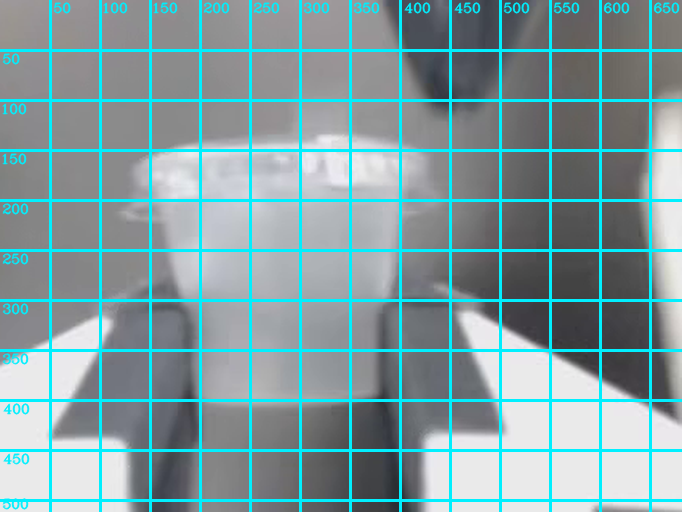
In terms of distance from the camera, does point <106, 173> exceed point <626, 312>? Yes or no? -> yes
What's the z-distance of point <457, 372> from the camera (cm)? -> Around 8.4 centimeters.
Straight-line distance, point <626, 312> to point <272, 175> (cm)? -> Roughly 19.1 centimeters in a straight line.
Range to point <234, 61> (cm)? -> 36.5 centimeters from the camera.
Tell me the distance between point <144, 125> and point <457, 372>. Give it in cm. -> About 28.4 centimeters apart.
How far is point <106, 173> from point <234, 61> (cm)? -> I'd say 6.3 centimeters.
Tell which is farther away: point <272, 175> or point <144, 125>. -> Point <144, 125>, I'd say.
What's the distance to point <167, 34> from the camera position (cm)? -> Estimated at 38.5 centimeters.
